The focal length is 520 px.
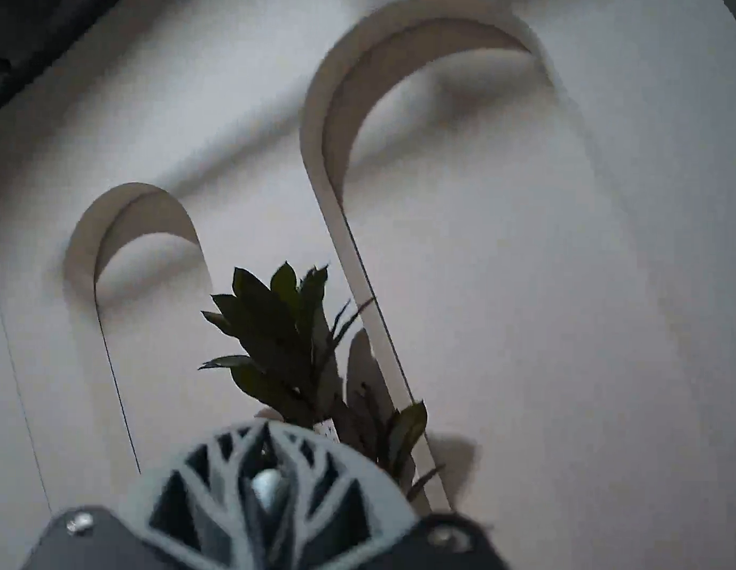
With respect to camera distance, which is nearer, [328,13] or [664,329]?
[664,329]

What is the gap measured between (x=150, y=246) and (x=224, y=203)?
578mm

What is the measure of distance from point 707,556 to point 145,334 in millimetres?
2176

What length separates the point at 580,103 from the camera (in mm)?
1452

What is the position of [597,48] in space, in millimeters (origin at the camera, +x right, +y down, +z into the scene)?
(644, -643, 1439)

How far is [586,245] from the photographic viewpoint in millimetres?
1620

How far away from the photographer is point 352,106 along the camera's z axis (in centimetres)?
188.5

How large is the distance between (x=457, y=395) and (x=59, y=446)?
1.726 meters

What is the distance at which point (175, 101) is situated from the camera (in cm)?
192.6

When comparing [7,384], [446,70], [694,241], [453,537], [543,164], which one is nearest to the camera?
[453,537]

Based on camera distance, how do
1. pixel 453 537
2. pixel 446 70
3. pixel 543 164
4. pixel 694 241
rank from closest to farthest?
pixel 453 537 < pixel 694 241 < pixel 543 164 < pixel 446 70

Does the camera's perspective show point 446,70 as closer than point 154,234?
Yes

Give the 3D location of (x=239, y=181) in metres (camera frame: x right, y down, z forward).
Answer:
(-0.444, -0.371, 1.805)

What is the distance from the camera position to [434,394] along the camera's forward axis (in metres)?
1.765

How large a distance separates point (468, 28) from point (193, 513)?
76.45 inches

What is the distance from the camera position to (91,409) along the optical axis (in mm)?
2028

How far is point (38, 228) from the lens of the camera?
2168 mm

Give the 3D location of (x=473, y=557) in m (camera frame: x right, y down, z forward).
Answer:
(0.015, 0.038, 0.072)

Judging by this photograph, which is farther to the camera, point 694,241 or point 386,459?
point 386,459

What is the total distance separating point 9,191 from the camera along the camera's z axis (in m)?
2.261

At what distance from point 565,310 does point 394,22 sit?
109.4cm

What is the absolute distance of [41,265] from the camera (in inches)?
84.73

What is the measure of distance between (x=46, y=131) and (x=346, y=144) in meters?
1.474
